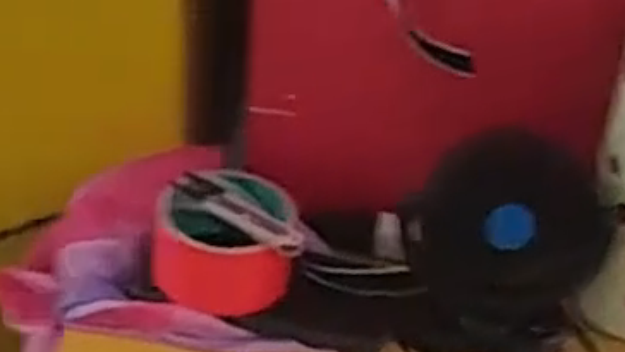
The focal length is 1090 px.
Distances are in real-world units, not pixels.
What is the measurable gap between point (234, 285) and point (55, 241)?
0.465 feet

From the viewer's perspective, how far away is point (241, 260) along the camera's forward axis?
0.646 metres

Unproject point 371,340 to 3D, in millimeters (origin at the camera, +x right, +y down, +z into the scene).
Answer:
(37, 102, 669)

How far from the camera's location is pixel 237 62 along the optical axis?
74.4 centimetres

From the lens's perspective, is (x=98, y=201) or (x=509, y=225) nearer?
(x=509, y=225)

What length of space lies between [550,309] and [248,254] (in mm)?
202

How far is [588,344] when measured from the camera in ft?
2.248

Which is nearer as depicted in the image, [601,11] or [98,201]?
[601,11]

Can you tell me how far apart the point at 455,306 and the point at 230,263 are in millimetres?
144

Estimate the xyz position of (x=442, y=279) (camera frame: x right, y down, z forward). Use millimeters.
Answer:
(80, 63, 662)

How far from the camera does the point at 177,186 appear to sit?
699mm

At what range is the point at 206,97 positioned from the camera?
0.756m

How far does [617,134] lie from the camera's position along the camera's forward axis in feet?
2.063

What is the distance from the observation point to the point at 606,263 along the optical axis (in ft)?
2.192

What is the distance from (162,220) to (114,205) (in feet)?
0.198

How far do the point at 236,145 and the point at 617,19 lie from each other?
0.273 m

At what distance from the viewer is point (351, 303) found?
67.9cm

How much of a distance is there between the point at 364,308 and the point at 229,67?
7.65 inches

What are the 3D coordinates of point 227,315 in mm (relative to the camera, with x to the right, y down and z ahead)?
(-52, 85, 662)

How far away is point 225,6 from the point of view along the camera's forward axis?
729 millimetres
